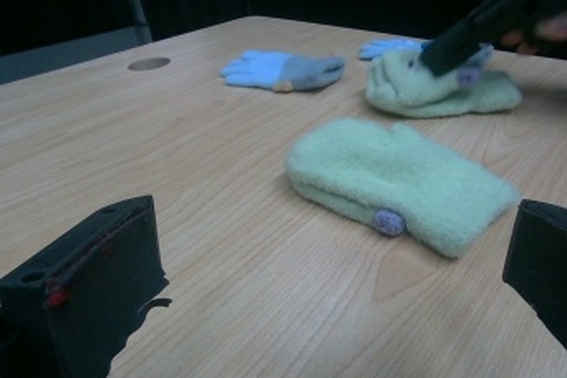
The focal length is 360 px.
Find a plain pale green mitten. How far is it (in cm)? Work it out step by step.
Pixel: (392, 179)
Edge pixels: (306, 136), (487, 226)
Apparent span = √((487 - 306)² + (226 - 136)²) = 202 px
Actual span ≈ 10.6 cm
Distance from the camera = focal length × actual span / apparent span = 360 × 10.6 / 202 = 18.9 cm
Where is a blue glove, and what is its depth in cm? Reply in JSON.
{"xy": [284, 72], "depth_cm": 34.8}
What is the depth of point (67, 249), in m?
0.06
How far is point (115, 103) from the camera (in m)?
0.34
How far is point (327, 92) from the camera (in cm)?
33.3
